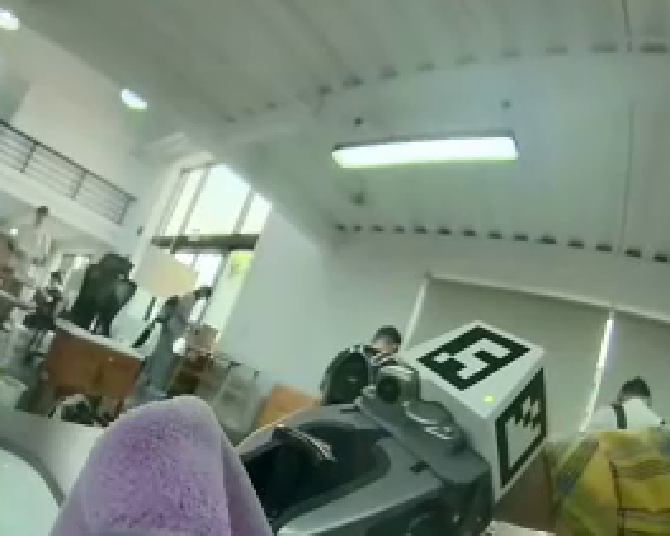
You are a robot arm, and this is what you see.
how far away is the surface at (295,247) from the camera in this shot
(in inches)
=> I'd say 193.9 inches.
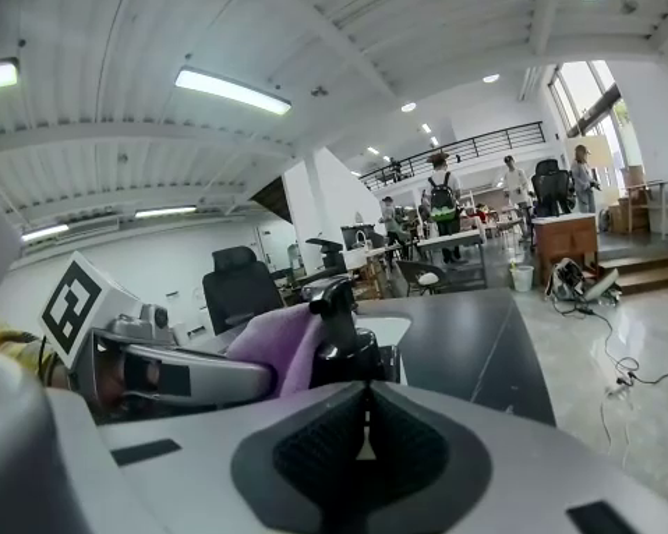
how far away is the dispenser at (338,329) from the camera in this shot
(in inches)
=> I'd say 5.4 inches.
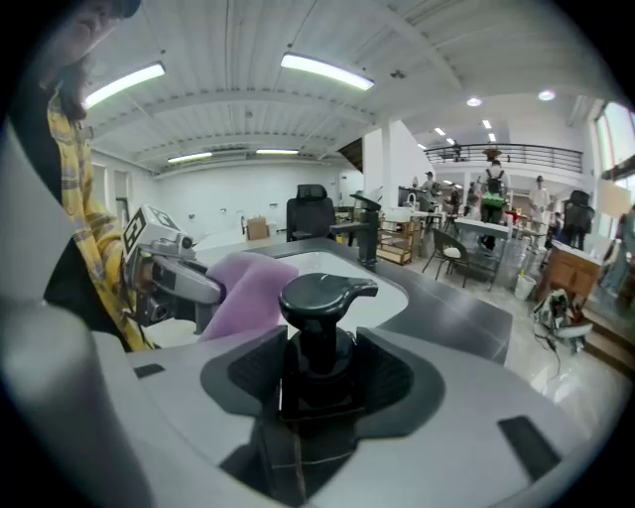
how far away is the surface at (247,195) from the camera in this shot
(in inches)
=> I'd say 192.0 inches.
